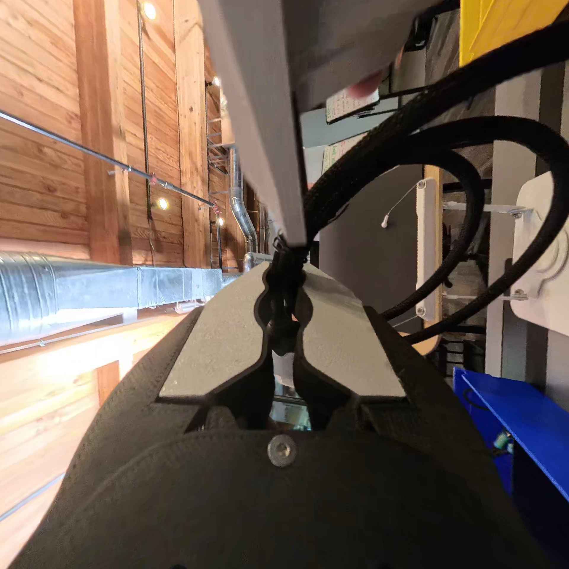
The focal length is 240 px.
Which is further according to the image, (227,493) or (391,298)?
(391,298)

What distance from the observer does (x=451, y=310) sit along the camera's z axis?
9.155 feet

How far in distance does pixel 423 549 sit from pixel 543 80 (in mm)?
609

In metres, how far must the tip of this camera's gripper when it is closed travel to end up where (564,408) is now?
0.46

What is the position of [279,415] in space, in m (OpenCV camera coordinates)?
(-0.082, 1.960, 3.567)

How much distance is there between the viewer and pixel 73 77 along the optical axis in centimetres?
213.8

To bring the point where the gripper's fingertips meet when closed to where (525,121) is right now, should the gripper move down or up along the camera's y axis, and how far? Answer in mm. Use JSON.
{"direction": "up", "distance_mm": 44}

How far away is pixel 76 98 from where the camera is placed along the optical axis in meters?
2.16

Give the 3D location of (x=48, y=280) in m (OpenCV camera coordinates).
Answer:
(-1.263, -0.021, 1.277)

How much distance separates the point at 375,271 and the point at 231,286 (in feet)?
1.31

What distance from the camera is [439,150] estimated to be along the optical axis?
0.269 feet

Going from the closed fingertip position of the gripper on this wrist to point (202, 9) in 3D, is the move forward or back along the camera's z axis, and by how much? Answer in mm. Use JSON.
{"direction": "back", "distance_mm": 97}

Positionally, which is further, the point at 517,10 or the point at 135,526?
the point at 517,10

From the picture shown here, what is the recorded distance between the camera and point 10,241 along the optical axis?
5.805ft

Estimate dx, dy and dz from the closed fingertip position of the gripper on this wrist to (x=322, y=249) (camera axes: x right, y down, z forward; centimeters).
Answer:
(10.7, -8.8, 53.6)

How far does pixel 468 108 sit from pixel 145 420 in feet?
11.45

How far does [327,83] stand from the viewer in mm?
96

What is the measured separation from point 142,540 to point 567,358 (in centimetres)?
49.5

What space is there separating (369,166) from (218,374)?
0.08 metres

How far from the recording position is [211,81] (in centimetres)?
396.0

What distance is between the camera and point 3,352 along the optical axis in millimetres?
1466

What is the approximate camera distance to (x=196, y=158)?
3295 mm

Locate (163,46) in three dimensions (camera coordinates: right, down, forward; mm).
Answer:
(-1563, -3079, 3083)

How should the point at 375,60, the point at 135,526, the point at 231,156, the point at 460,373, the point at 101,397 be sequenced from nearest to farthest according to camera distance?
the point at 135,526, the point at 375,60, the point at 460,373, the point at 101,397, the point at 231,156

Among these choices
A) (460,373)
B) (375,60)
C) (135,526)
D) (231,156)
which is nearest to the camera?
(135,526)

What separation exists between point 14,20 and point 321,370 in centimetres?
329.9
